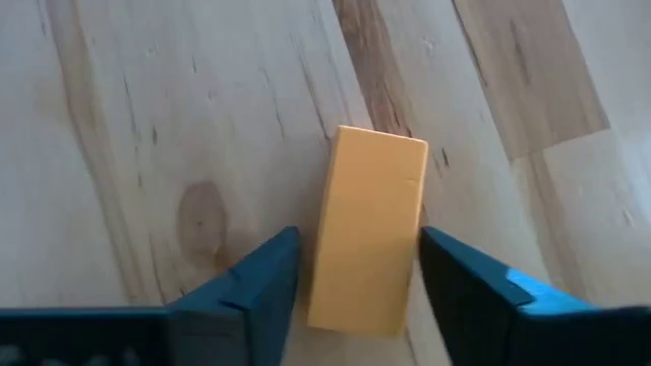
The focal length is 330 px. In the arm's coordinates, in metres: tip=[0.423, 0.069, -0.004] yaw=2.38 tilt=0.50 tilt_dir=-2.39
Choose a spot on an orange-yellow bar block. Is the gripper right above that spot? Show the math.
Orange-yellow bar block: at (367, 244)
Spot straight below the gripper: (363, 240)
Error right in the picture ≈ 0.001 m
Error up in the picture ≈ -0.001 m
Picture right, in the arm's axes = (cos(yaw), sin(yaw)) = (cos(2.38), sin(2.38)) = (-0.724, 0.690)
Picture up, in the arm's axes = (-sin(yaw), cos(yaw)) = (-0.690, -0.724)
Move = error right · picture right + error up · picture up = 0.001 · (-0.724, 0.690) + (-0.001) · (-0.690, -0.724) = (0.000, 0.001) m
Goal = tip + move = (0.423, 0.069) + (0.000, 0.001) = (0.423, 0.070) m
Length of the move = √(0.000² + 0.001²) = 0.001 m
Lined up (within 0.02 m)? 0.001 < 0.02, so yes
